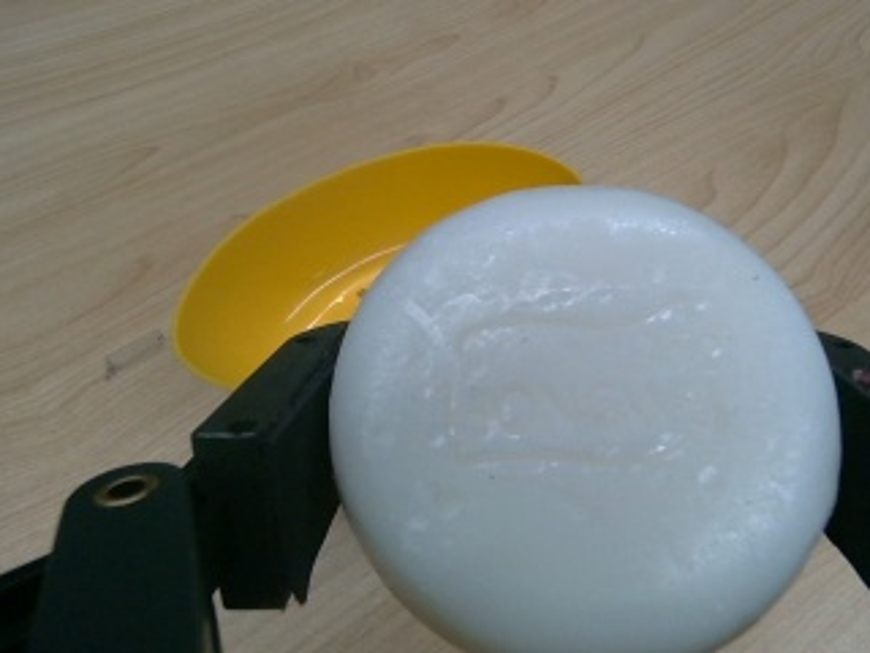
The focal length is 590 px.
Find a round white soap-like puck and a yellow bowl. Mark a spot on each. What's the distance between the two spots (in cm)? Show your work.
Round white soap-like puck: at (583, 404), depth ~ 6.5 cm
Yellow bowl: at (284, 278), depth ~ 18.5 cm
Gap in the image plane ~ 8.2 cm
Depth gap = 18.5 - 6.5 = 12.0 cm
Total distance = sqrt(gap in the image plane**2 + depth gap**2) = sqrt(8.2**2 + 12.0**2) = 14.5 cm
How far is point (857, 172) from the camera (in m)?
0.277
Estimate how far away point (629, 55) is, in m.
0.318
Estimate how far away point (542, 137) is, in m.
0.281
